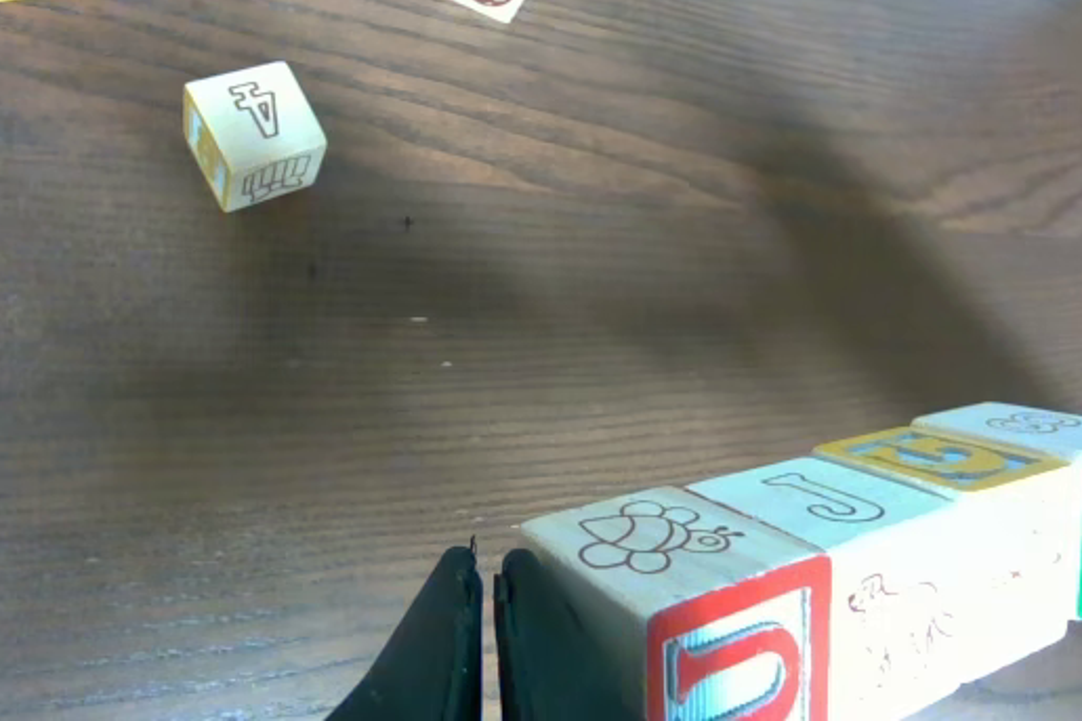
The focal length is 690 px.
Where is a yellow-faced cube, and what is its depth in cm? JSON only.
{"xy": [257, 139], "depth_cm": 19.1}
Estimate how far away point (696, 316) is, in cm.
27.9
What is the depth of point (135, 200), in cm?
20.2
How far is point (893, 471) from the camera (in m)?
0.12
